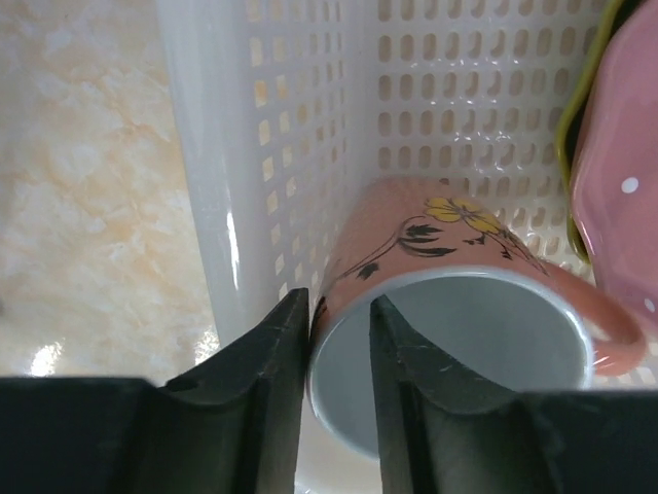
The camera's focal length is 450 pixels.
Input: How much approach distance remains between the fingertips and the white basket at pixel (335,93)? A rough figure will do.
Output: Something like 0.08 m.
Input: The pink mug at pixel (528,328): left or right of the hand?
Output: Looks like right.
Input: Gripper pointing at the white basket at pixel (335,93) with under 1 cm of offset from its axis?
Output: No.
